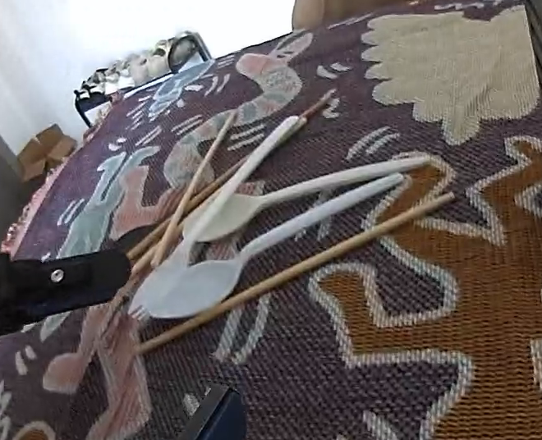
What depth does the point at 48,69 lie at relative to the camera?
2.337m

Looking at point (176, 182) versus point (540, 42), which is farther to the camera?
point (176, 182)

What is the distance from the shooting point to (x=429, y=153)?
274mm

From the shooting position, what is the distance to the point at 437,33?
39.0 cm

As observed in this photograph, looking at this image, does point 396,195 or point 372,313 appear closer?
point 372,313

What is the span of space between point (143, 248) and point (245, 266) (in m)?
0.091

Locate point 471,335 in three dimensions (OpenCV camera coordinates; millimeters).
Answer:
(76, 44, 179)

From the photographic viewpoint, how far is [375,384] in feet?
0.612

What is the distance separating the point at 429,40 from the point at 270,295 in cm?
26.2

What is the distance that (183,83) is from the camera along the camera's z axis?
590mm

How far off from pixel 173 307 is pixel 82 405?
3.21 inches

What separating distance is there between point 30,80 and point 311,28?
238.2 centimetres

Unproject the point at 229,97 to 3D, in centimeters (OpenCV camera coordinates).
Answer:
(-4.4, -11.8, 48.2)

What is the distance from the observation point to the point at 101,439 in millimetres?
237

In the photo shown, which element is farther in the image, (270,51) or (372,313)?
(270,51)

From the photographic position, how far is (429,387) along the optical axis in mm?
174

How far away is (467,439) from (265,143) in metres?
0.244

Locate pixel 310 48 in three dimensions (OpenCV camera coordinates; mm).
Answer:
(33, -169, 481)

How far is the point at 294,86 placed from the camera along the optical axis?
429 mm

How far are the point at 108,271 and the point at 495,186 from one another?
0.191m

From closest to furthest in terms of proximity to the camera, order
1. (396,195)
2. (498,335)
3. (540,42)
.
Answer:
(540,42)
(498,335)
(396,195)

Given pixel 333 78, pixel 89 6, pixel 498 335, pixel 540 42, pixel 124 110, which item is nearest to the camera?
pixel 540 42

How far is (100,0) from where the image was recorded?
77.65 inches
